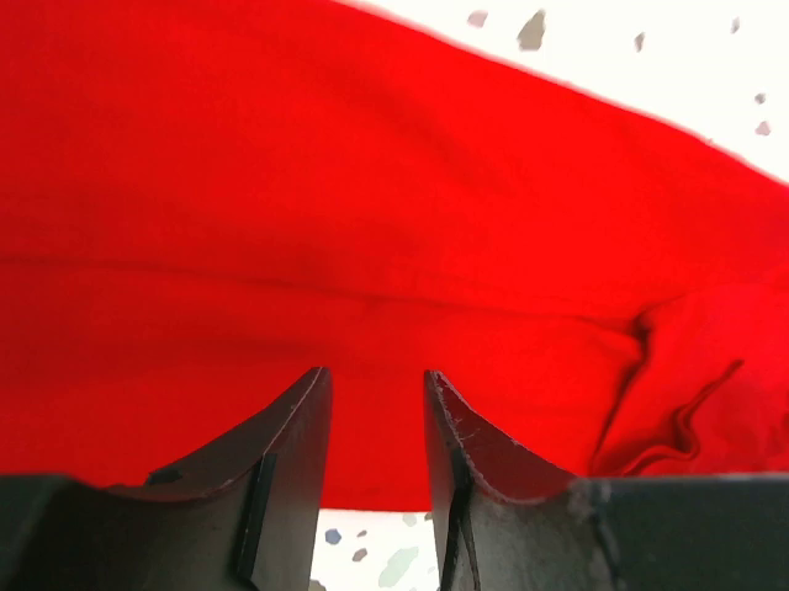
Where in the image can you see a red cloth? (370, 185)
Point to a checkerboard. There isn't a checkerboard in this view.
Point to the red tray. I can't see the red tray here.
